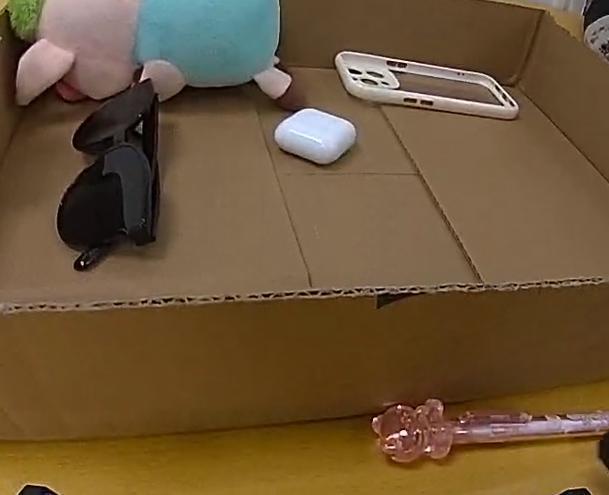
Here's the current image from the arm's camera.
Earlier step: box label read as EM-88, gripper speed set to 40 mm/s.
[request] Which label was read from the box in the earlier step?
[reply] EM-88
[request] How far does the camera sit from the phone case near <425, 85>? Tell me briefly.
[reply] Looks like 45.3 centimetres.
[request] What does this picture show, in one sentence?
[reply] An open cardboard box on a yellowish surface holds a plush toy, black sunglasses, a white earbud case and a phone case, with a pink pen lying outside it.
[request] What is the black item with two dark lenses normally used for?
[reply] It is worn to shield the eyes from bright sunlight.
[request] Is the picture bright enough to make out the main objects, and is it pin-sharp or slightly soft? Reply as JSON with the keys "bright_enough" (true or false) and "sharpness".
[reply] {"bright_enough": true, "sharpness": "slightly soft"}
